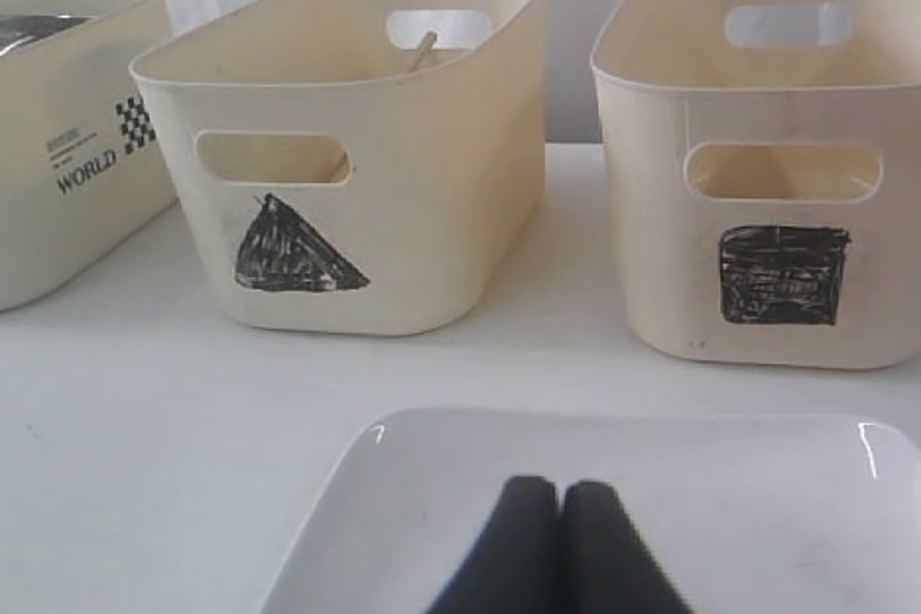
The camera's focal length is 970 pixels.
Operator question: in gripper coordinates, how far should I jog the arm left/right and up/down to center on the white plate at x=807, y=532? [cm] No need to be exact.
Shift 9cm right and 14cm down.

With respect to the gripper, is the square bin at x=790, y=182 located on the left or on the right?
Hmm, right.

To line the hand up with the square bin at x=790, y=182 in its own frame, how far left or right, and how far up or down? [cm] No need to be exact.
Go 11cm right and 4cm down.

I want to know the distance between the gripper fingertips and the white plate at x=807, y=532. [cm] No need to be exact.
About 26cm straight-line.

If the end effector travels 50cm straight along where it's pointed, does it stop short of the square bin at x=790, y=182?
No

